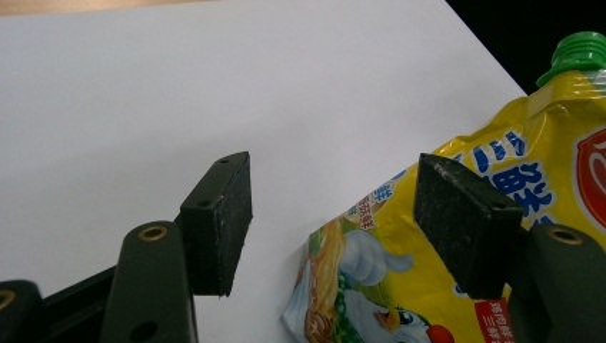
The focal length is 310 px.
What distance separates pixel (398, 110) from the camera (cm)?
Pixel (398, 110) sits about 35 centimetres away.
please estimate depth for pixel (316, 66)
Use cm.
Somewhere near 32 centimetres.
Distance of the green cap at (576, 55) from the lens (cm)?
12 centimetres.
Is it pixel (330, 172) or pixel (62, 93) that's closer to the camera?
It looks like pixel (62, 93) is nearer.
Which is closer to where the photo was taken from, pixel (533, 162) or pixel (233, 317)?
Going with pixel (533, 162).
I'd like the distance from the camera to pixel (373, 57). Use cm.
Pixel (373, 57) sits about 38 centimetres away.
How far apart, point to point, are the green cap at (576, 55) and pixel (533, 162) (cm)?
Roughly 4 centimetres.
